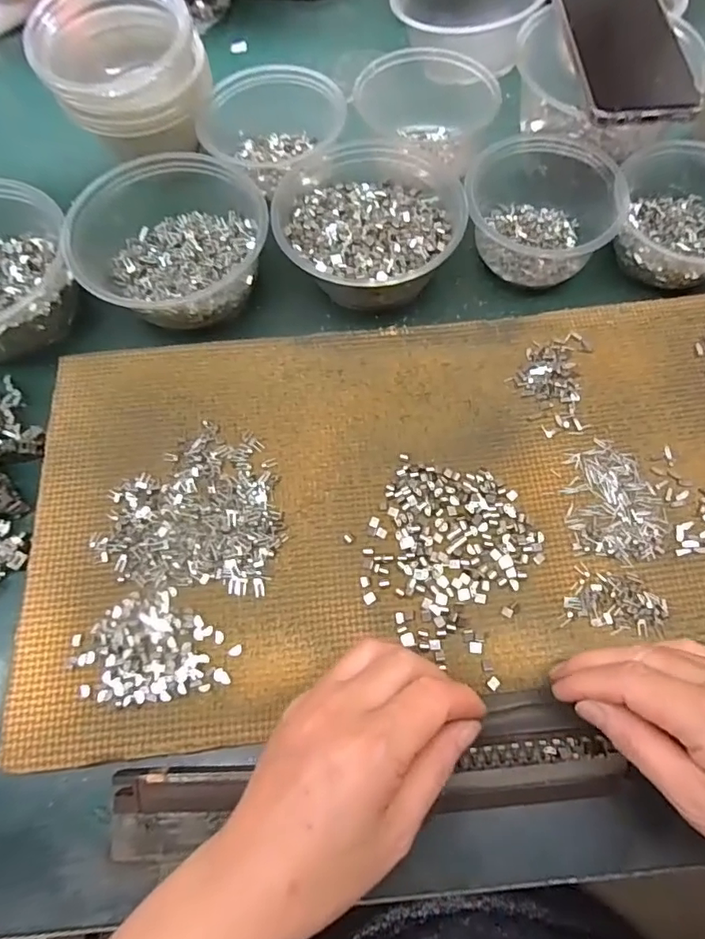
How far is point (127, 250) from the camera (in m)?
0.361
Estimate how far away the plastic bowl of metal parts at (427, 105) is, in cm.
45.5
